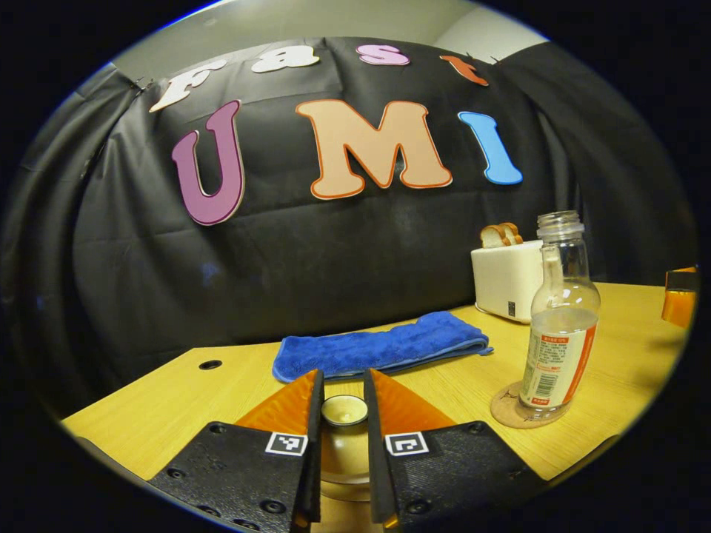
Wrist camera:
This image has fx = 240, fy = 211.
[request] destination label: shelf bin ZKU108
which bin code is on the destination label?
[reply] ZKU108
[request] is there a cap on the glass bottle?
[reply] no, its top is open
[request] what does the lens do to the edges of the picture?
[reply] dark, curved fisheye border
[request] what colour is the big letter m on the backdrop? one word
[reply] orange
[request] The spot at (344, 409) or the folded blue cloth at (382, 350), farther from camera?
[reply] The folded blue cloth.
